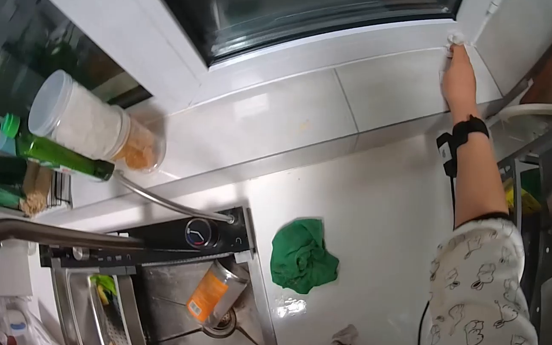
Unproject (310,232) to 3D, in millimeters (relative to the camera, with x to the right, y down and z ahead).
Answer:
(58, 101, 433)

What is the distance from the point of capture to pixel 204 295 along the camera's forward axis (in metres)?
0.552

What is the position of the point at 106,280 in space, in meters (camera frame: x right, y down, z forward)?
(-0.504, 0.328, 0.618)

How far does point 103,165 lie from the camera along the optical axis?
0.416 meters

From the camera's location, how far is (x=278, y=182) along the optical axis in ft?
1.609

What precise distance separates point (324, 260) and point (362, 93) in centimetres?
28.8

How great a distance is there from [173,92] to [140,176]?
16.0cm

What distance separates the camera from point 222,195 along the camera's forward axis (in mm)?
504

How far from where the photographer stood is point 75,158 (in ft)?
1.163

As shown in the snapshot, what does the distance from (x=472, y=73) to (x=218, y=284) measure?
26.22 inches

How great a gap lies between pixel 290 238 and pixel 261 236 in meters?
0.061

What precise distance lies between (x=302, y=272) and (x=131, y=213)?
14.16 inches

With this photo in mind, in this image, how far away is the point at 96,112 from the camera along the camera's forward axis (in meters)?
0.274

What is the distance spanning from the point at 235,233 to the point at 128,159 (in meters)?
0.223

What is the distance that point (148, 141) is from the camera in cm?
40.5

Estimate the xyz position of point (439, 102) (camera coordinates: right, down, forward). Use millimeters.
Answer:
(297, -125, 394)

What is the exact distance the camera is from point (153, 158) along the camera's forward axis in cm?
43.1

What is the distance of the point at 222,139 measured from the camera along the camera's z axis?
17.07 inches
